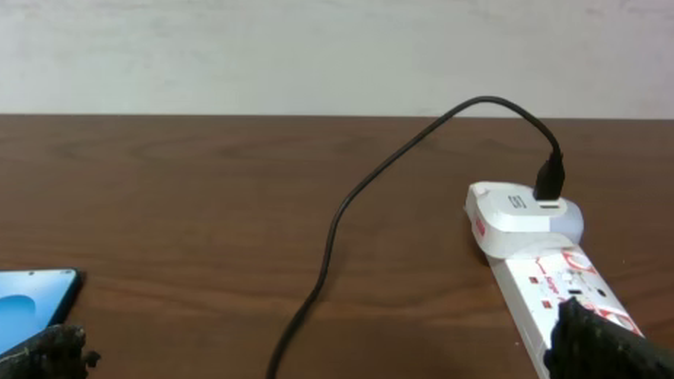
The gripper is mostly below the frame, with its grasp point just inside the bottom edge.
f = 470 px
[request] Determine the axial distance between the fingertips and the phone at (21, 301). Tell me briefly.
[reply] Estimated 194 millimetres.
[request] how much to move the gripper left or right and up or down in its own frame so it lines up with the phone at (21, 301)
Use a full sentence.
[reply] The gripper should go 197 millimetres to the left and 137 millimetres down.
